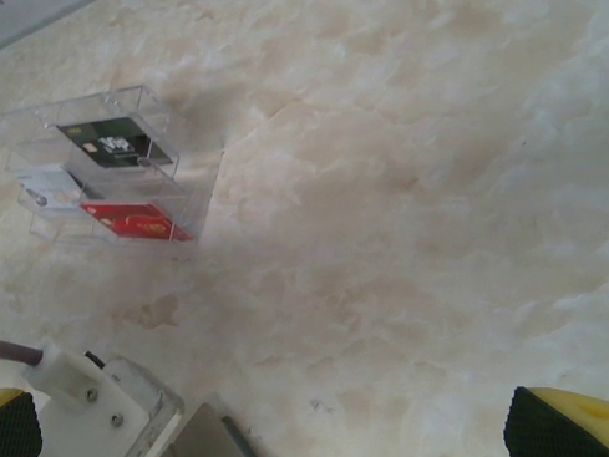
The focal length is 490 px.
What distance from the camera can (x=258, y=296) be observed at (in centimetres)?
35.3

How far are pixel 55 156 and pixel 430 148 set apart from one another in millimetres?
325

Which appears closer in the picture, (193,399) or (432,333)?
(432,333)

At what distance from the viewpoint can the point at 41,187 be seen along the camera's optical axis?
17.25 inches

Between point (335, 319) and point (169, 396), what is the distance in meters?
0.12

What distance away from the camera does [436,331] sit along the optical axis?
0.943 feet

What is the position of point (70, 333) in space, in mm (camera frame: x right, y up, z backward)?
(-215, -96, -434)

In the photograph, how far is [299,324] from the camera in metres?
0.33

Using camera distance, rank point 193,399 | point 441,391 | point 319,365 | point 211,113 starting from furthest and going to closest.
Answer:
point 211,113 → point 193,399 → point 319,365 → point 441,391

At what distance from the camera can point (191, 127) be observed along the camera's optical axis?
45.3 cm

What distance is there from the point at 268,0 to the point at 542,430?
460mm

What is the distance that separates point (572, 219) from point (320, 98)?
0.660ft

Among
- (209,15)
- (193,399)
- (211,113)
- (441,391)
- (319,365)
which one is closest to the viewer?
(441,391)

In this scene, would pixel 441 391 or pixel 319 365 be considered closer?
pixel 441 391

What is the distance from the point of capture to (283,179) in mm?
380

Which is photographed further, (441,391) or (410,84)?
(410,84)

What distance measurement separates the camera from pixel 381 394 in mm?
289

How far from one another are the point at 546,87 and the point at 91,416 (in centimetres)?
31.3

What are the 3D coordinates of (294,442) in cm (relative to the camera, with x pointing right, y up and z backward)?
(-0.6, -13.3, -30.3)

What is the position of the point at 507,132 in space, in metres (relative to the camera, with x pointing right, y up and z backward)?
(0.125, 0.059, -0.310)

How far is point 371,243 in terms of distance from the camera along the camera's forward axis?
326 mm

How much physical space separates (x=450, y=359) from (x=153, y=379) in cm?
16.1

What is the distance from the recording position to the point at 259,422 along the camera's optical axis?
12.52 inches
